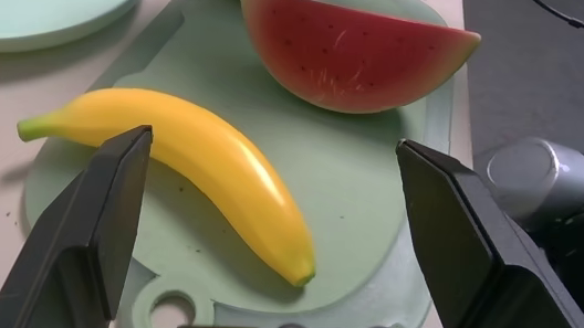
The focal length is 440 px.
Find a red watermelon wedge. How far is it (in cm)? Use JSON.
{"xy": [347, 60], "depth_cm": 24.1}
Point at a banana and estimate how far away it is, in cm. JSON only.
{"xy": [196, 143], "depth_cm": 21.0}
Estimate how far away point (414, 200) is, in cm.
11.5
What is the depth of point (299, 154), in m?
0.24
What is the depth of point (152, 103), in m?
0.22
